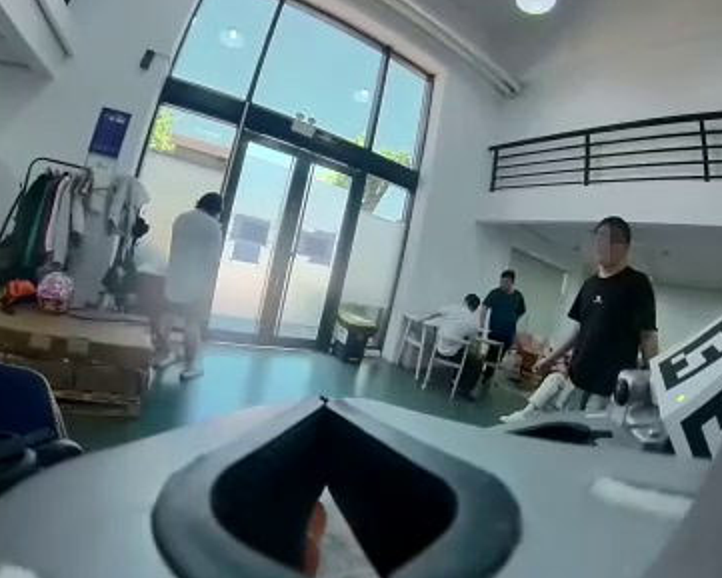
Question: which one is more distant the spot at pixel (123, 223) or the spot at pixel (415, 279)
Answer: the spot at pixel (415, 279)

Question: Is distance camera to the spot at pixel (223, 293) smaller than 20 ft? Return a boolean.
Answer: true

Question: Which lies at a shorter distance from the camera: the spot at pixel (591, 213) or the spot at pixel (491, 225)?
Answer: the spot at pixel (591, 213)

